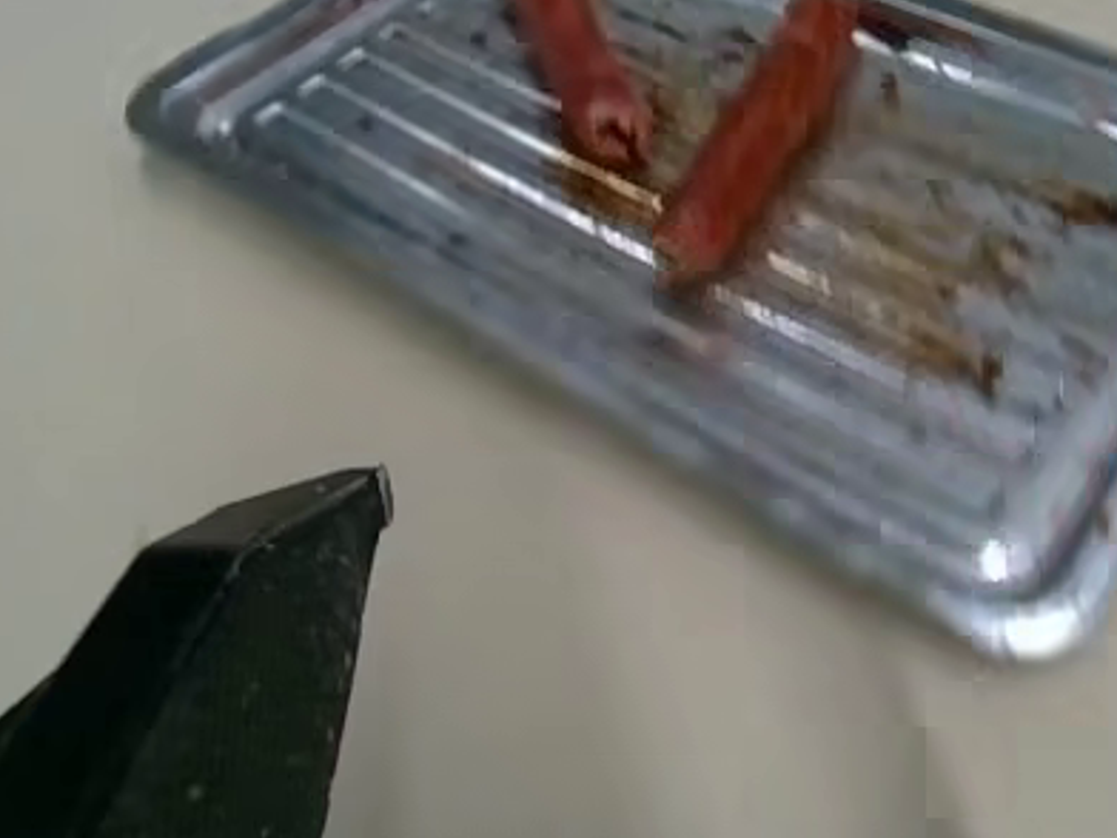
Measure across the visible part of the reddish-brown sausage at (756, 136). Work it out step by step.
Real size ≈ 1.7 cm
Edge pixels: (723, 115), (793, 159)
Size in the image = sqrt((793 - 723)^2 + (159 - 115)^2) = 83 px
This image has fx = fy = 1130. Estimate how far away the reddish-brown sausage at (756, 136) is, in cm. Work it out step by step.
Distance = focal length * real size / size in the image = 1130 * 1.7 / 83 = 23.1 cm
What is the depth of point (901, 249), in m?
0.23
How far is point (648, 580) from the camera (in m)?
0.18
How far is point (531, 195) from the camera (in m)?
0.24
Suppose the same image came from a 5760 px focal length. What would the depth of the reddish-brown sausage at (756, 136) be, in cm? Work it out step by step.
Distance = focal length * real size / size in the image = 5760 * 1.7 / 83 = 118.0 cm
